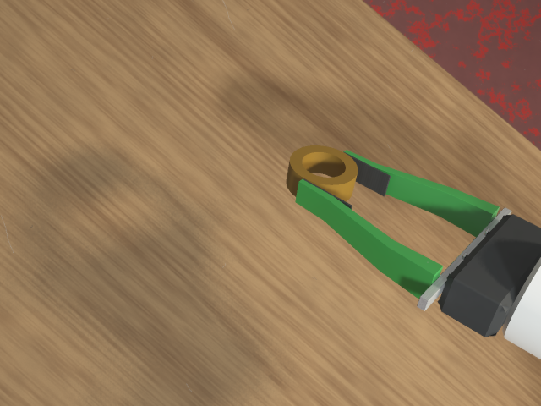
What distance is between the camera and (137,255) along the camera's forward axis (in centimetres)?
66.9

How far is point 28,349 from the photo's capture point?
0.633 m

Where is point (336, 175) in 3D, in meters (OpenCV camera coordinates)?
(0.049, -0.021, 0.536)

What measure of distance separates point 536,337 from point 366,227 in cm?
12.1

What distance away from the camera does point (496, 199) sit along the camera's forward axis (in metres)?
0.744

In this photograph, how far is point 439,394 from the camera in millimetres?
685

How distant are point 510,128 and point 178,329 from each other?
1.341 ft

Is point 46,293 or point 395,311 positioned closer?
point 46,293

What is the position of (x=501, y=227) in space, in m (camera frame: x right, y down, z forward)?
(0.153, 0.017, 0.475)

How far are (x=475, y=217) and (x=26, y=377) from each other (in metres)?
0.404

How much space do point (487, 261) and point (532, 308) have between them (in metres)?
0.041

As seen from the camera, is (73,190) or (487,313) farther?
(73,190)

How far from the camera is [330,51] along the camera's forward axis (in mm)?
753

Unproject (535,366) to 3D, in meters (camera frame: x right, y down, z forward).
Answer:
(0.262, 0.161, 0.708)

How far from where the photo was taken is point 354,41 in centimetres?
76.1

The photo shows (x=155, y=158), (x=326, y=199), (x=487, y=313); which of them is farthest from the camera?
(x=155, y=158)

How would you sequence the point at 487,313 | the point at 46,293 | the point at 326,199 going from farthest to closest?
the point at 46,293, the point at 326,199, the point at 487,313

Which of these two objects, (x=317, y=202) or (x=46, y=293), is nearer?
(x=317, y=202)

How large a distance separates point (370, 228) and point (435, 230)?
28.1cm

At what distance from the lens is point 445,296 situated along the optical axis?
1.445ft

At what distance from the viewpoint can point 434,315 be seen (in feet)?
2.307

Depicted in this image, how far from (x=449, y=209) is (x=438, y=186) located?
0.059ft

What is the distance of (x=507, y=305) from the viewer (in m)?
0.421
